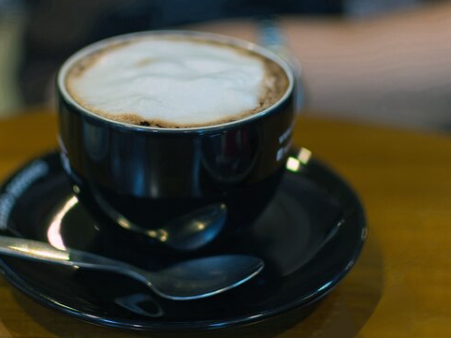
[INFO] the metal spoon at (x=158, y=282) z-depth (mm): 388
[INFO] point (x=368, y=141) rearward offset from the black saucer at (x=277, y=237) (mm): 100
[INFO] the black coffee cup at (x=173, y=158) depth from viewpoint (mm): 384
